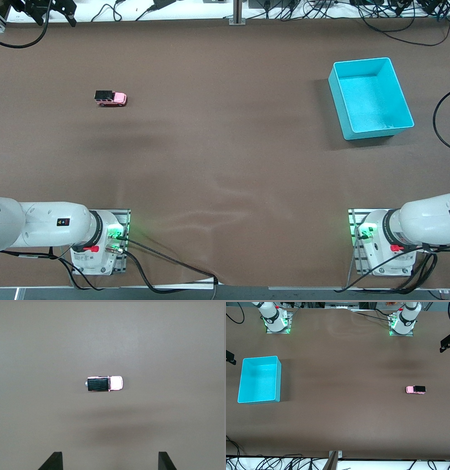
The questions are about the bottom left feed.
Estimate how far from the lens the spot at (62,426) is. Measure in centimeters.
63.8 cm.
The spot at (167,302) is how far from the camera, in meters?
0.562 m.
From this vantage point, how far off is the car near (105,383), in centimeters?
57.1 cm.
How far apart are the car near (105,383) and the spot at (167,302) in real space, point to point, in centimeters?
35.4 cm.
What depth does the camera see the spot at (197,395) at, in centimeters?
59.3 cm.
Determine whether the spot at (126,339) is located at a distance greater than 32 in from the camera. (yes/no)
No.
